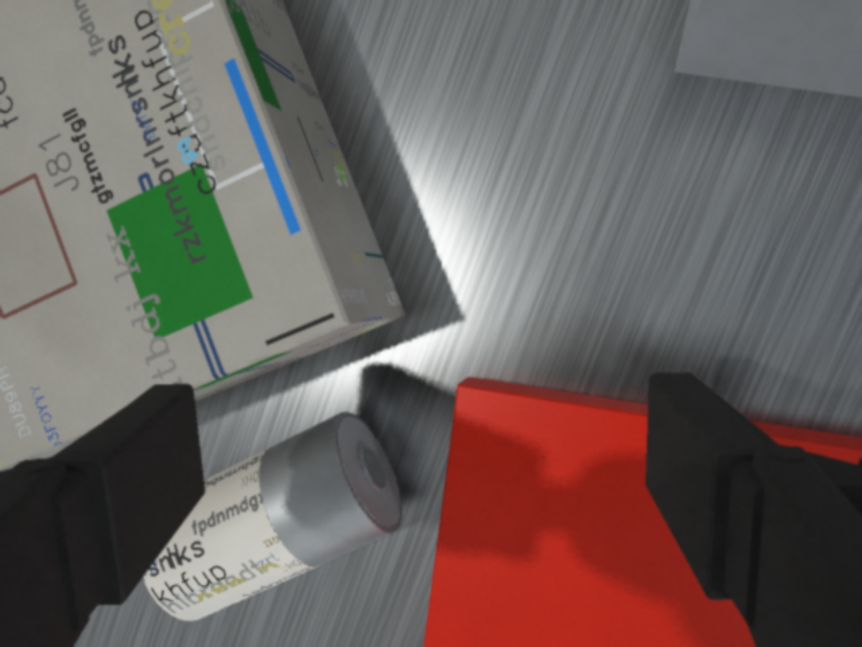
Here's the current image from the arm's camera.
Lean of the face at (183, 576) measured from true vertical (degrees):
81
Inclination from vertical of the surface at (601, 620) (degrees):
90
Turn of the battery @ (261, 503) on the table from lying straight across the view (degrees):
27
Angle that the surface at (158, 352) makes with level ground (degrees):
0
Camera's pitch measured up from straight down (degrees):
13
